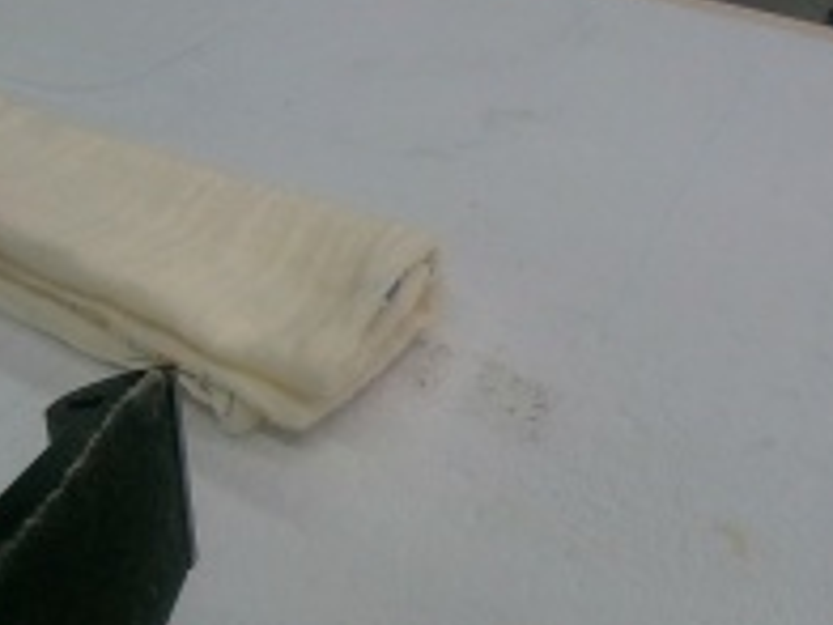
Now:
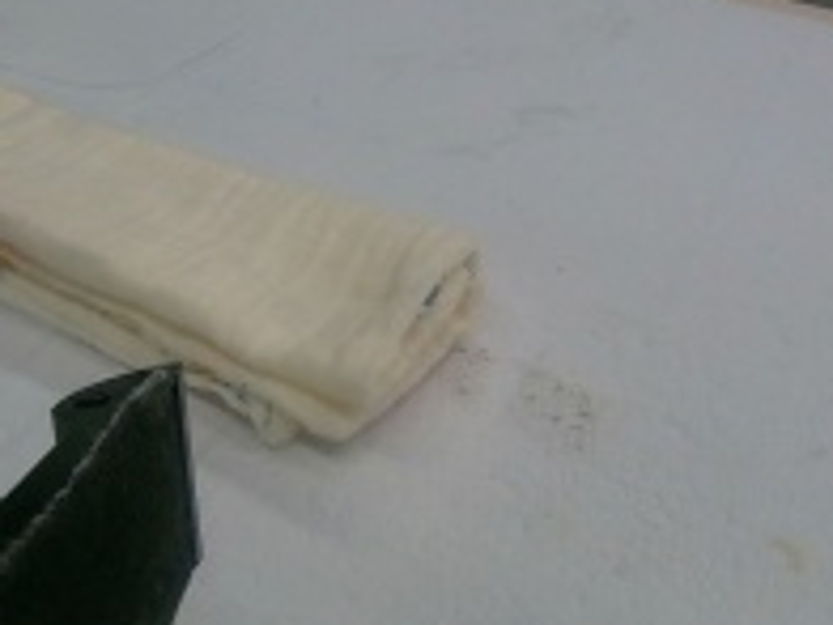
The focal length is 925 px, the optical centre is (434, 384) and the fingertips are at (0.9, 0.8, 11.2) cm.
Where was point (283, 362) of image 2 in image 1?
[247, 354]
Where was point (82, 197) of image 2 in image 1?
[53, 195]
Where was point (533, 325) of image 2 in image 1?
[492, 320]
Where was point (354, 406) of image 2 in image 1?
[316, 396]
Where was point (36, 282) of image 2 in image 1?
[6, 278]
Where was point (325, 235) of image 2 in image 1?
[290, 233]
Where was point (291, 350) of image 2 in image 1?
[255, 343]
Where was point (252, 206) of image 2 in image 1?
[220, 204]
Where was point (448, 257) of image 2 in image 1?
[409, 254]
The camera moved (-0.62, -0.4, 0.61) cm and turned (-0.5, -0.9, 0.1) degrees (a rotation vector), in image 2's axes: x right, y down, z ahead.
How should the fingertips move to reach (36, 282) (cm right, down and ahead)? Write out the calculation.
Same point in image 1: (6, 278)
Lens distortion: small
Corrected for the turn = (6, 278) rotated by (0.5, 0.9, -0.1) degrees = (23, 271)
Disparity in x = 23 - 36 = -13 px
Pixels from centre = 23 - 434 = -411 px
Depth = (focal length × move right - pixels from centre × move ahead) / disparity = (925 × (-0.62) - (-411) × 0.61) / (-13) = (-573.5 - (-250.71)) / (-13) = -322.79 / (-13) = 24.8 cm
Right of the camera = (x - centre x) × depth / focal length = (36 - 434) × 24.8 / 925 = -10.7 cm
Down from the camera = (y - centre y) × depth / focal length = (282 - 384) × 24.8 / 925 = -2.7 cm
From the fingertips = (right, down, depth) - fingertips = (-10.7, -2.7, 24.8) - (0.9, 0.8, 11.2) = (-11.6, -3.5, 13.6) cm
Would the fingertips close on that exact spot? no
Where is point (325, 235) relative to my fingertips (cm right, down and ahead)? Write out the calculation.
Same point in image 1: (290, 233)
Lens distortion: small
Corrected for the turn = (290, 233) rotated by (0.5, 0.9, -0.1) degrees = (304, 225)
Disparity in x = 304 - 325 = -21 px
Pixels from centre = 304 - 434 = -130 px
Depth = (focal length × move right - pixels from centre × move ahead) / disparity = (925 × (-0.62) - (-130) × 0.61) / (-21) = (-573.5 - (-79.3)) / (-21) = -494.2 / (-21) = 23.5 cm
Right of the camera = (x - centre x) × depth / focal length = (325 - 434) × 23.5 / 925 = -2.8 cm
Down from the camera = (y - centre y) × depth / focal length = (235 - 384) × 23.5 / 925 = -3.8 cm
From the fingertips = (right, down, depth) - fingertips = (-2.8, -3.8, 23.5) - (0.9, 0.8, 11.2) = (-3.7, -4.6, 12.3) cm
Would the fingertips close on that exact spot? no
